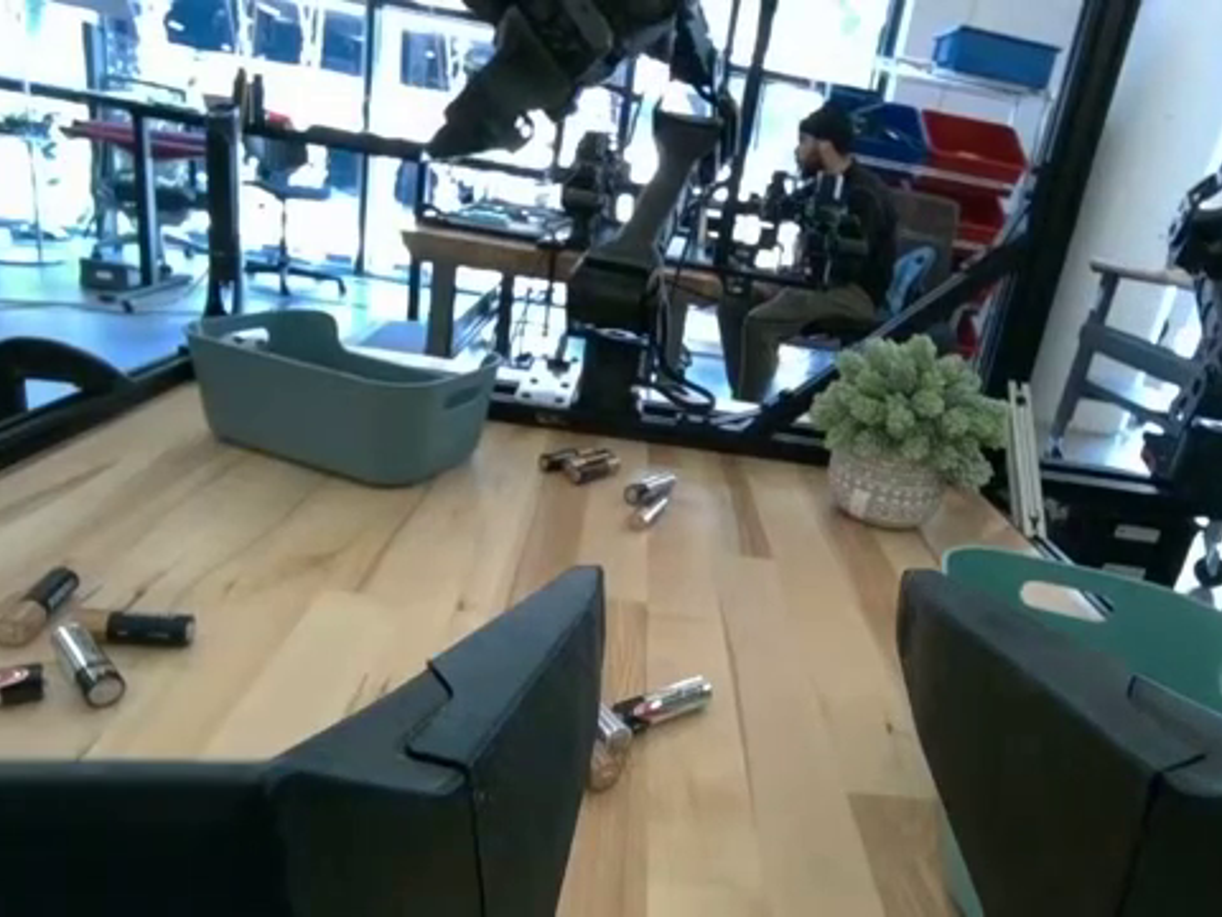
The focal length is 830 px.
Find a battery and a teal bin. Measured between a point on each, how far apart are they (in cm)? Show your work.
Battery: pixel (85, 663), depth ≈ 30.8 cm
Teal bin: pixel (367, 419), depth ≈ 48.5 cm
Gap across the image ≈ 11.0 cm
Depth gap = 48.5 - 30.8 = 17.7 cm
Total distance = √(gap across the image² + depth gap²) = √(11.0² + 17.7²) = 20.8 cm
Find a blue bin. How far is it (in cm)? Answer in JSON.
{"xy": [973, 52], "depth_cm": 267.0}
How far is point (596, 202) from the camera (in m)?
0.704
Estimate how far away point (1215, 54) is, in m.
2.771
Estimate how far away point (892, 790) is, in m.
0.327
